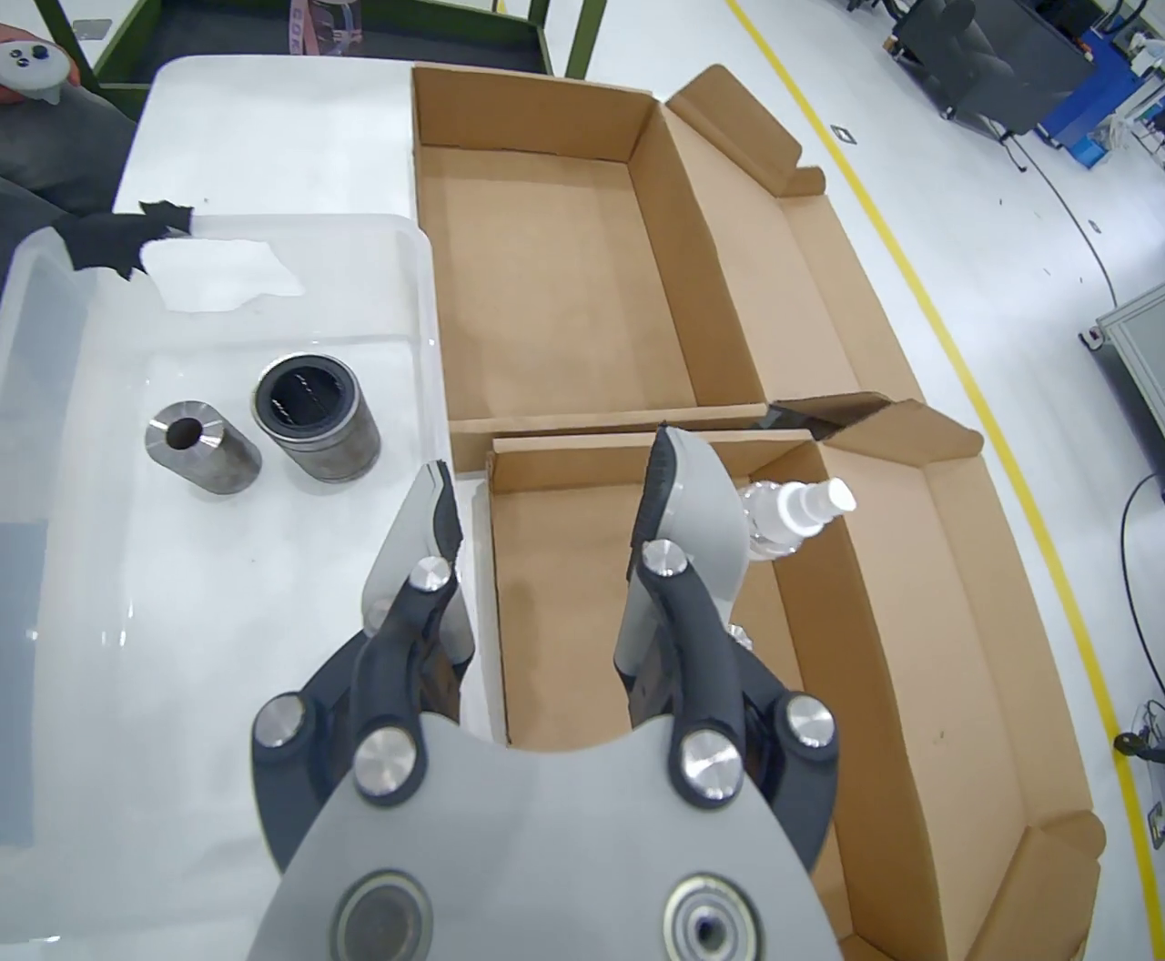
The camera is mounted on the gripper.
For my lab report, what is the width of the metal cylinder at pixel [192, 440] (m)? 0.038 meters
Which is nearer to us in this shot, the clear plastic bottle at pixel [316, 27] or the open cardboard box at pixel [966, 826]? the open cardboard box
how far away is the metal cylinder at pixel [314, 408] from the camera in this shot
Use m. 0.246 meters
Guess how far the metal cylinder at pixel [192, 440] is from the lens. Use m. 0.228 meters
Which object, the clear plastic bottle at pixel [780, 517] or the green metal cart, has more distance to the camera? the green metal cart
